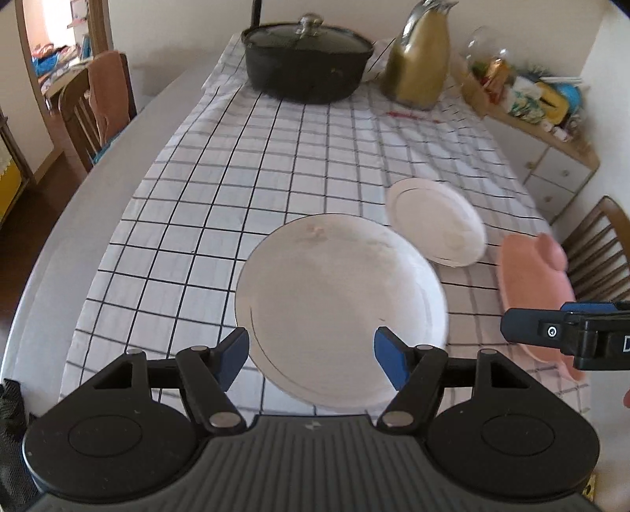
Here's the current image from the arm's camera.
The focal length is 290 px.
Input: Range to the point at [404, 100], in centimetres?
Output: 58.1
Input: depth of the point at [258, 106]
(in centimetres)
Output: 50.2
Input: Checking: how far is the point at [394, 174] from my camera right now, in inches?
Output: 17.1
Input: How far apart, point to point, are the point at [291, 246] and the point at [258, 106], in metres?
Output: 0.353
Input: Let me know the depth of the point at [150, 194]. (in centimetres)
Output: 35.3
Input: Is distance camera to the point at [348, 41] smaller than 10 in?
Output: No
